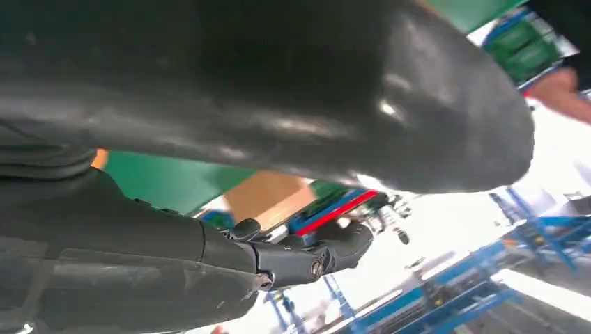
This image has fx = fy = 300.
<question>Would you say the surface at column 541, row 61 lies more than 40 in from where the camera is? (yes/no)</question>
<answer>Yes.</answer>
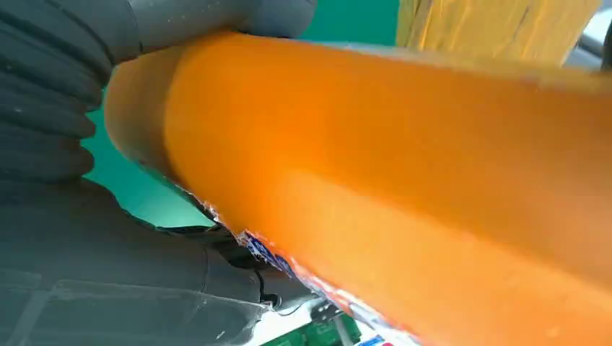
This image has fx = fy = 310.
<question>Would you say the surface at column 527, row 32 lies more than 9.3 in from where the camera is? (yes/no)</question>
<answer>Yes.</answer>
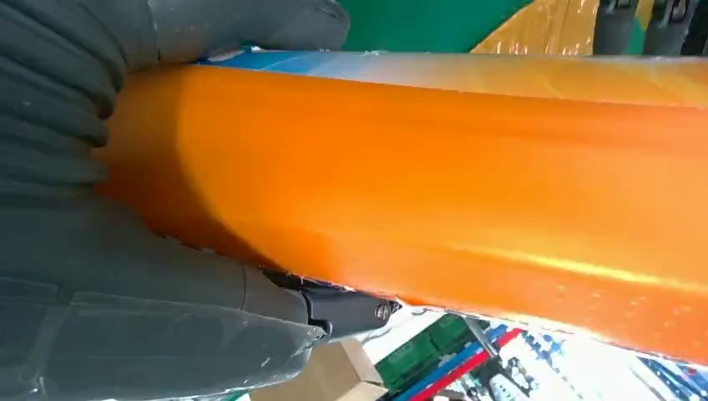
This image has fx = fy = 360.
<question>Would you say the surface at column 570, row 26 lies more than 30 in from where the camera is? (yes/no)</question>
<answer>No.</answer>
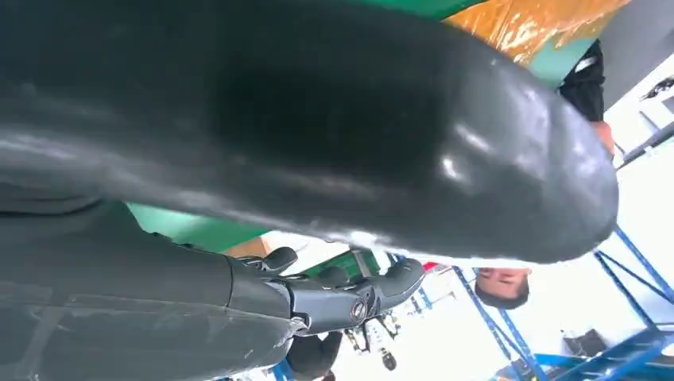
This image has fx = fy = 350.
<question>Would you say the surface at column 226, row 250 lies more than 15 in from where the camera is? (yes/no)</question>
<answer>Yes.</answer>
